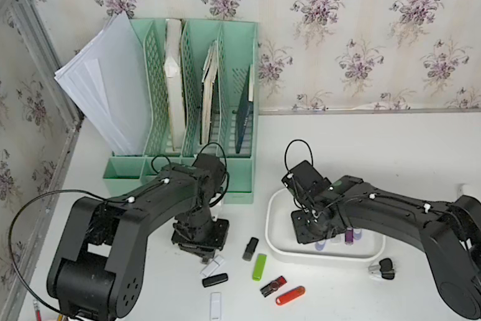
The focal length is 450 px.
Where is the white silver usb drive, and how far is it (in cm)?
(188, 290), 91.3 cm
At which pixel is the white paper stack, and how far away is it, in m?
(109, 79), 0.966 m
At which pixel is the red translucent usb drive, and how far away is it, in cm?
(297, 291), 91.5 cm
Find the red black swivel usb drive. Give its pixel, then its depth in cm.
(265, 290), 90.7 cm
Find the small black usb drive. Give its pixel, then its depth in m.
(250, 248), 0.970 m
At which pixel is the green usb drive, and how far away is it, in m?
(259, 268), 0.935 m
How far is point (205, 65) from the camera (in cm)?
103.3
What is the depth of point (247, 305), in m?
0.901
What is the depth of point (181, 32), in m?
1.017
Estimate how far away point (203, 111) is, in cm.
106.6
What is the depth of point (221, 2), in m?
1.040
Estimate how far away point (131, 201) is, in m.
0.574
